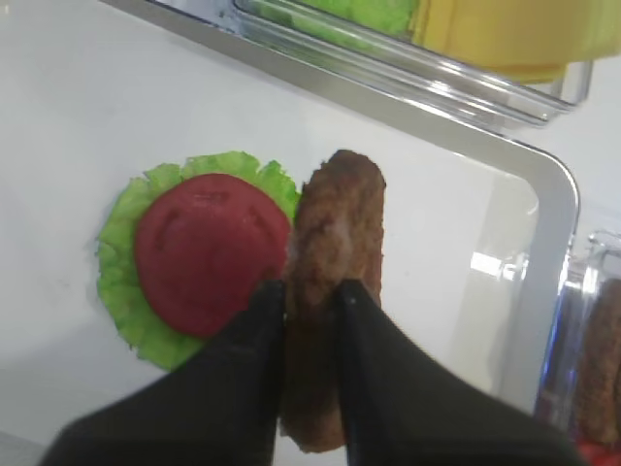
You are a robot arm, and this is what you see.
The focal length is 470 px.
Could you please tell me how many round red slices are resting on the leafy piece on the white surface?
One round red slice
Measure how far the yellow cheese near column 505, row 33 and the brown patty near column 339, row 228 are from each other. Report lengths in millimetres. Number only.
211
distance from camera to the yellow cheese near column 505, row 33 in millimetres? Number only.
268
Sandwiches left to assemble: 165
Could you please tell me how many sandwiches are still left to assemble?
165 sandwiches
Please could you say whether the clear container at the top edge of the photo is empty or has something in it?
The clear container at the top has food in it.
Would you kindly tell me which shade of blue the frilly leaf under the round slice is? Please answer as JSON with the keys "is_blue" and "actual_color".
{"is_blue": false, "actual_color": "light green"}
